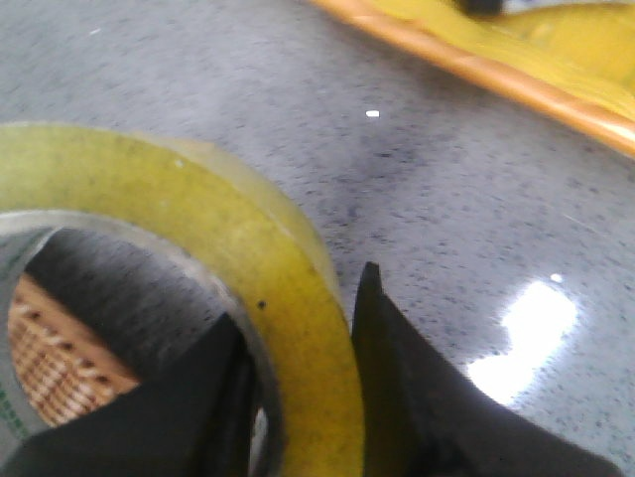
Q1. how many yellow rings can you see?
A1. there's one yellow ring.

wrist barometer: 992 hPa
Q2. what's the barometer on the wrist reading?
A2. it's reading 992 hPa.

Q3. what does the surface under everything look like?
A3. it's grey with lots of small light speckles.

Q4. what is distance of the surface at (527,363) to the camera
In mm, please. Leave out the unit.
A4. 224

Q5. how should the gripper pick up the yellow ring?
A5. pinch its rim gently

